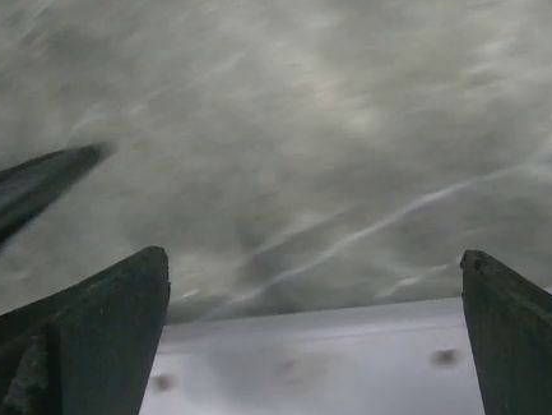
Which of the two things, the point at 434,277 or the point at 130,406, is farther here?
the point at 434,277

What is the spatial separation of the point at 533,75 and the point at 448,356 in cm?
9.2

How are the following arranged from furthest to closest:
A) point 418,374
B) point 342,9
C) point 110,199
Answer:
point 110,199
point 342,9
point 418,374

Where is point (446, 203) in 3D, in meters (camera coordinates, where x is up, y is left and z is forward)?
(0.001, -0.056, 0.178)

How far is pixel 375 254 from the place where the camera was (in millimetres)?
184

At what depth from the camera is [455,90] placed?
0.173 metres

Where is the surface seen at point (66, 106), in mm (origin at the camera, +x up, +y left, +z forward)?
(35, 72, 198)

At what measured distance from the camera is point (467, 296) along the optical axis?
13.6 centimetres

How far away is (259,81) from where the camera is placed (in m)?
0.185

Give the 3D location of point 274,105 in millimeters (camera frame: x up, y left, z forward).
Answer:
(34, 0, 185)

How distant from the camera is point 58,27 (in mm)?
195

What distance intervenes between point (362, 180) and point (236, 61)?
58mm

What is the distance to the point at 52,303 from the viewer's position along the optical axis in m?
0.107

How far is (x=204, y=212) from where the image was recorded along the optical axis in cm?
19.4

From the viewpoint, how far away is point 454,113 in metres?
0.174

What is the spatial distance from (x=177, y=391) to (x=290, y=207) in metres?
0.067

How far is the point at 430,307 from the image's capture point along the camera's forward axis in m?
0.181

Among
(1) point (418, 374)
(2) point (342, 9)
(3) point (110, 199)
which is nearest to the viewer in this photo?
(1) point (418, 374)

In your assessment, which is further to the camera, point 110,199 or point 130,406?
point 110,199

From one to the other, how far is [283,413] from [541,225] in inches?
3.96

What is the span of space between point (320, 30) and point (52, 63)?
0.093 metres

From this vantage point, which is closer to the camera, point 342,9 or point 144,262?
point 144,262
